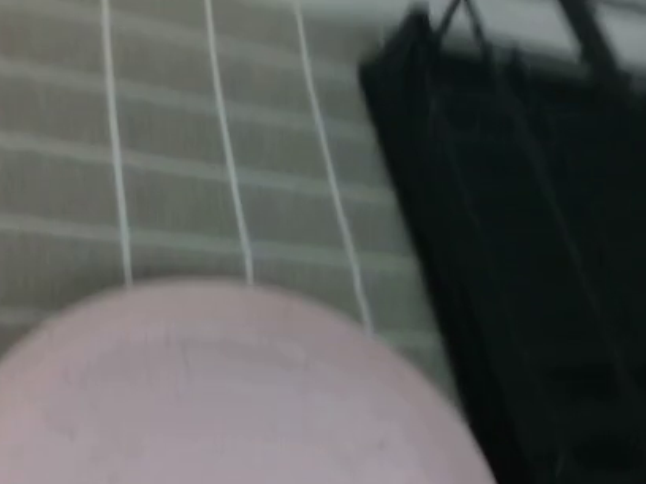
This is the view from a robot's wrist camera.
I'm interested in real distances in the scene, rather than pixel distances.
**Question:** Please estimate how far the spot at pixel (314, 105) lies from the spot at pixel (474, 402). Tell me briefly.
**Answer:** approx 15.6 centimeters

**Question:** Please estimate how far the spot at pixel (121, 10) lies from the spot at pixel (638, 76). Tell me briefly.
**Answer:** approx 29.5 centimeters

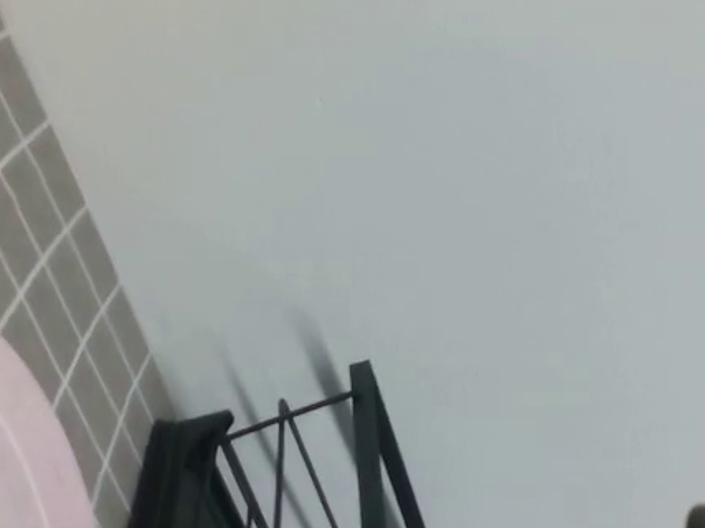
**Question:** Please estimate how far the spot at pixel (0, 147) lies from the spot at pixel (50, 14). Tell me briefly.
**Answer:** approx 8.3 centimeters

**Question:** Please estimate how far the spot at pixel (664, 434) lies from the spot at pixel (17, 86). Tell me briefly.
**Answer:** approx 41.6 centimeters

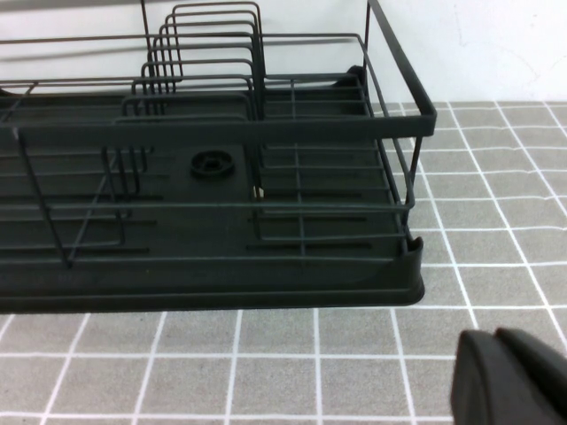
**Question:** Please estimate how far the spot at pixel (327, 116) lies from the spot at pixel (46, 408). Tell me briefly.
**Answer:** approx 32.8 centimeters

**Question:** Please estimate how far the spot at pixel (16, 197) lies from the spot at pixel (160, 243). Tell me briefly.
**Answer:** approx 12.5 centimeters

